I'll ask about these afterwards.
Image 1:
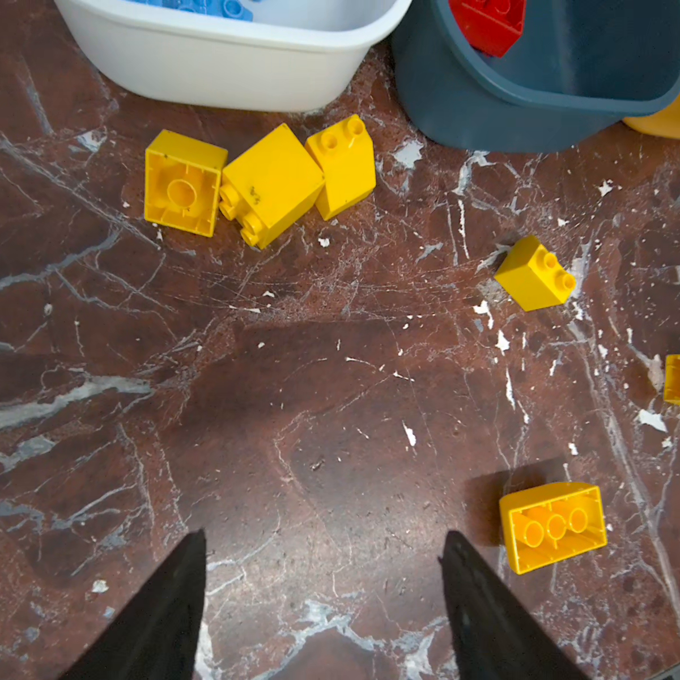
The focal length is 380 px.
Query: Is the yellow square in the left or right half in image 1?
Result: left
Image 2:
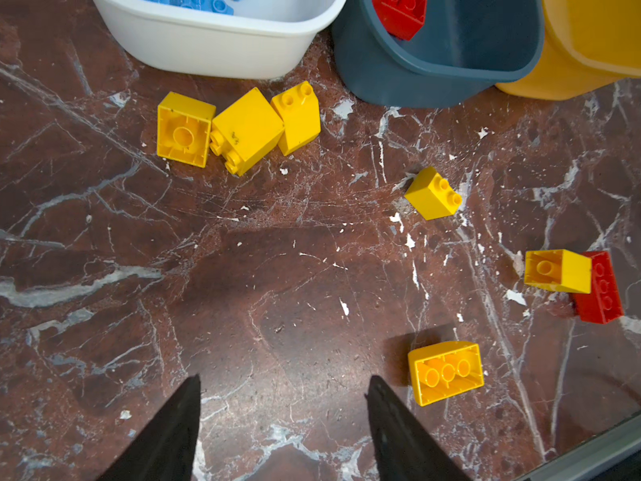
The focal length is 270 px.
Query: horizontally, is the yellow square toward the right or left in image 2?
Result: left
